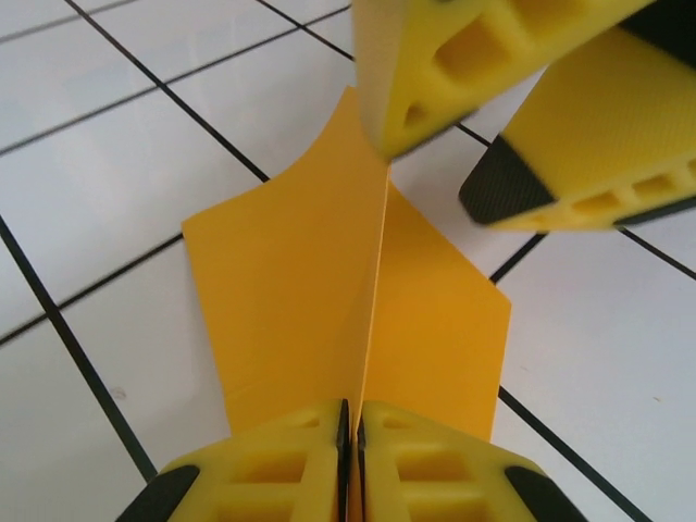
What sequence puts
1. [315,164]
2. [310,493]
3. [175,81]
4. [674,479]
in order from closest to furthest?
[310,493], [674,479], [315,164], [175,81]

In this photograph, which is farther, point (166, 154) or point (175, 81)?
point (175, 81)

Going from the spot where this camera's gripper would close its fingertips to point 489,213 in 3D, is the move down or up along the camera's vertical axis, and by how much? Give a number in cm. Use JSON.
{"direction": "up", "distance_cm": 4.7}

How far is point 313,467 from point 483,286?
4.77 inches

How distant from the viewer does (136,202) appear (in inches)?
7.39

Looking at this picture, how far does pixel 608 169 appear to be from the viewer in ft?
0.302

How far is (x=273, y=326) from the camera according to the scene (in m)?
0.152

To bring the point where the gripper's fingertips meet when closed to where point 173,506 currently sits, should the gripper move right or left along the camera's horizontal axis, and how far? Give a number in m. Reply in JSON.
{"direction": "left", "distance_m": 0.024}

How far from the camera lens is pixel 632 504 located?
127 millimetres

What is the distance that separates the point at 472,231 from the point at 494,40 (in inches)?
5.03

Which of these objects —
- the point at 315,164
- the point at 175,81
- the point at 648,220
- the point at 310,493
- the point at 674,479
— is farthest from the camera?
the point at 175,81

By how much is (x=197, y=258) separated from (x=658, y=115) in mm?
151

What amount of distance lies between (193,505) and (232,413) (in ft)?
0.279

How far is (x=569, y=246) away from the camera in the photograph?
0.182 meters

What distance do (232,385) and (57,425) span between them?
0.055 m

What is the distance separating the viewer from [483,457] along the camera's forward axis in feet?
0.220

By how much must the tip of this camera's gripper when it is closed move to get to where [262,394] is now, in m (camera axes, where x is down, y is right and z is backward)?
(0.008, -0.028, -0.045)

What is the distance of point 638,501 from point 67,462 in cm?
17.2

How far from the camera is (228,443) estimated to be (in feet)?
0.235

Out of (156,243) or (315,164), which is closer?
(156,243)

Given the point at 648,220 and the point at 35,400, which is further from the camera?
the point at 35,400

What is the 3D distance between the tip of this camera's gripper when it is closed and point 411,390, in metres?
0.054

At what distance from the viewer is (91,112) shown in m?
0.221

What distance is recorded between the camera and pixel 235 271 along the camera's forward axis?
166 millimetres

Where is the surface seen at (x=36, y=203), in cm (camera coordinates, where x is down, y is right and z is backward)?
(-2.6, -13.5, -18.5)

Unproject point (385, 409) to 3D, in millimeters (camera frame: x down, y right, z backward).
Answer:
(29, 8, -85)

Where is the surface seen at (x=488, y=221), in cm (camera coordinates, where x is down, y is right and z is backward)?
(-1.1, 3.8, -11.3)
